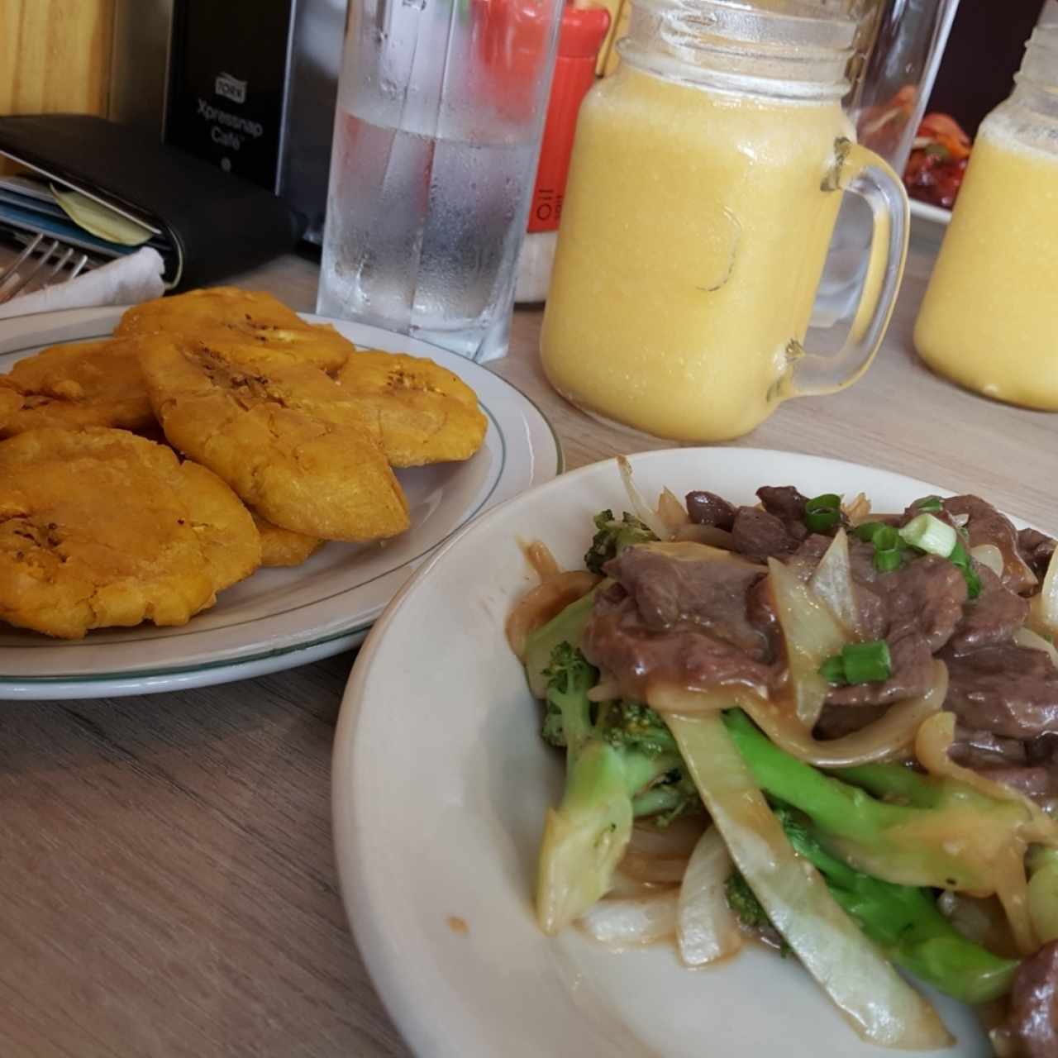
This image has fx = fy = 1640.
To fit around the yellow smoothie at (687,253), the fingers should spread 8.6cm.
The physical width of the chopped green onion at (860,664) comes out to 0.9cm.
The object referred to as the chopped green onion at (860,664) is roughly 1.6cm long.
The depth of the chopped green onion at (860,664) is 34.7cm.
